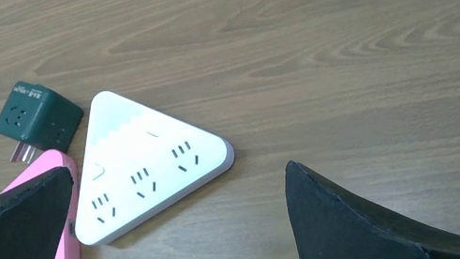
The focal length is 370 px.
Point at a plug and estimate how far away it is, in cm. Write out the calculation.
Position in the image: (34, 114)
Edges: (2, 111), (69, 145)
Apparent size = √((69 − 2)² + (145 − 111)²) = 75 px
Real size ≈ 7.4 cm
Distance from the camera = focal length × real size ÷ apparent size = 370 × 7.4 ÷ 75 = 36.5 cm
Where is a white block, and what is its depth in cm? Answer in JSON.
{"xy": [146, 164], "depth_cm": 31.0}
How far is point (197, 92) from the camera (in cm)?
35.9
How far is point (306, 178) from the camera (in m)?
0.122
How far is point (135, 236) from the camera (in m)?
0.329
